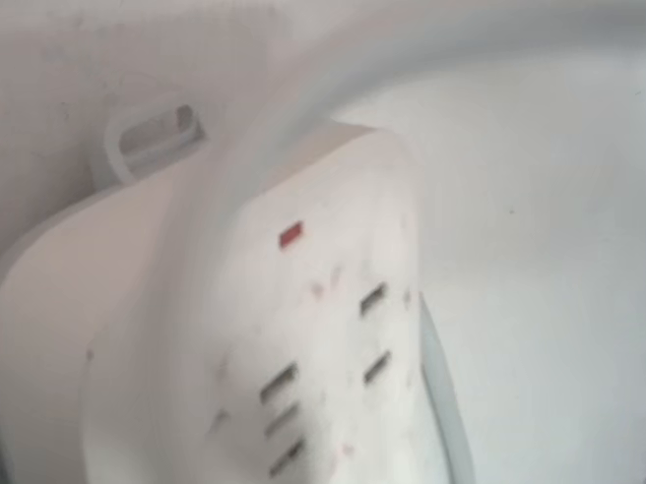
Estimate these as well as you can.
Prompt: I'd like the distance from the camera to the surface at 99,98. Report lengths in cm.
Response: 10.6 cm

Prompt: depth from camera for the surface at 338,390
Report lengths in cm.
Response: 11.3 cm

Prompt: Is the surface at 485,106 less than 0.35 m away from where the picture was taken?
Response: yes

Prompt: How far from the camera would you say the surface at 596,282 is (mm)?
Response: 435 mm

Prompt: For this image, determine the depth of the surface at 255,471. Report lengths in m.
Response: 0.098 m

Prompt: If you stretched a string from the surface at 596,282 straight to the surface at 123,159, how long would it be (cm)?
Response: 36.9 cm

